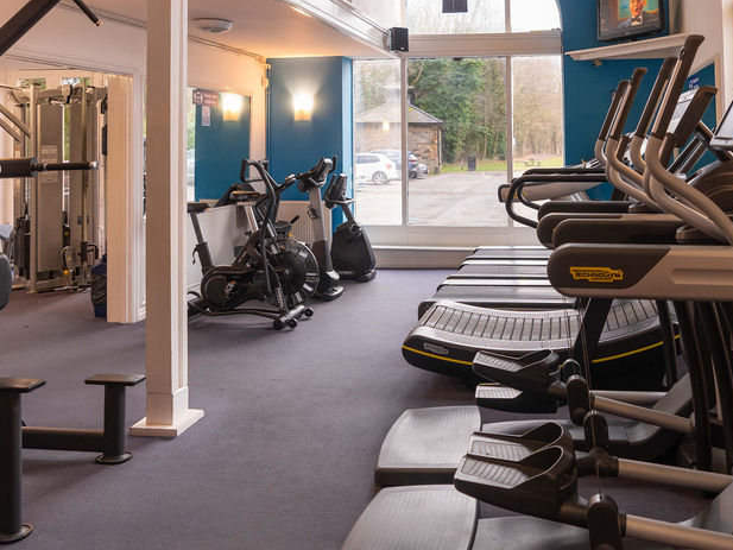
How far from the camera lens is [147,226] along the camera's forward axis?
12.0 ft

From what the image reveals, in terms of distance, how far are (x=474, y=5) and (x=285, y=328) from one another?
5.29 m

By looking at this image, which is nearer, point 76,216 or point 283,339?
point 283,339

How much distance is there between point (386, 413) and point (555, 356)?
3.37 feet

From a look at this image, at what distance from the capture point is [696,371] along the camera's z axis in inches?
98.9

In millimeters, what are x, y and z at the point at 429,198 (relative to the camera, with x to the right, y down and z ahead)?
(811, -977, 9676)

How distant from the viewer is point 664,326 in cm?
325

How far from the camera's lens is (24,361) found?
5029 millimetres

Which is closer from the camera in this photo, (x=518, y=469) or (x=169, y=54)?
(x=518, y=469)

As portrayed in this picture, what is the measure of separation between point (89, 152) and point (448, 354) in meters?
5.26

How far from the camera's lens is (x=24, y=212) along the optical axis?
7902 mm

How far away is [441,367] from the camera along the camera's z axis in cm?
399

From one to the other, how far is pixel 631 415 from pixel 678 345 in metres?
1.76

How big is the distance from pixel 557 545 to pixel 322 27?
18.7ft

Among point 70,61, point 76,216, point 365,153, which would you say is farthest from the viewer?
point 365,153

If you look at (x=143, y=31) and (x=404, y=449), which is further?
(x=143, y=31)

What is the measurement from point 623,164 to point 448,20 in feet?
24.5

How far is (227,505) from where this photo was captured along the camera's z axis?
2.80 m

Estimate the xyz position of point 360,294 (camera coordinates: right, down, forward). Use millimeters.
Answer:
(-57, 192, 7683)

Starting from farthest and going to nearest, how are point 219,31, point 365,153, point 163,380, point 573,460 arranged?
point 365,153
point 219,31
point 163,380
point 573,460

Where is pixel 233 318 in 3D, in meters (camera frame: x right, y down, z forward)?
(-1.15, 0.38, 6.57)

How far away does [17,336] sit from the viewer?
5783mm

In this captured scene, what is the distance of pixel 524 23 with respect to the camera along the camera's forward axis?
29.8 feet
